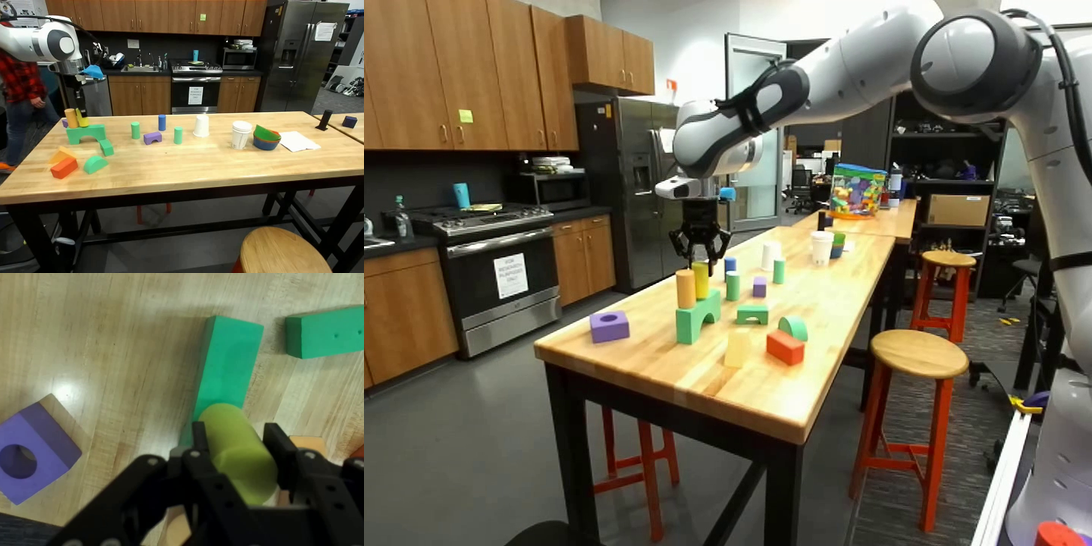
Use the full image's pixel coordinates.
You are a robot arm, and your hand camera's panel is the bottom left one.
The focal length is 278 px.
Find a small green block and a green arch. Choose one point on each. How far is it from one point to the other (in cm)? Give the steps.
Small green block: pixel (341, 329), depth ≈ 24.0 cm
Green arch: pixel (229, 364), depth ≈ 21.0 cm
Difference across the image ≈ 10.7 cm
Depth difference = 24.0 - 21.0 = 3.0 cm
Straight-line distance = √(difference across the image² + depth difference²) = √(10.7² + 3.0²) = 11.1 cm
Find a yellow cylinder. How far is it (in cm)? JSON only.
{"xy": [238, 462], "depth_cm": 14.4}
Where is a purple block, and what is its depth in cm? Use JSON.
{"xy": [45, 451], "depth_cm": 27.1}
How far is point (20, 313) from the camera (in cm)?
27.7
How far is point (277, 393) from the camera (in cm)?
29.6
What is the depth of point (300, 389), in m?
0.295
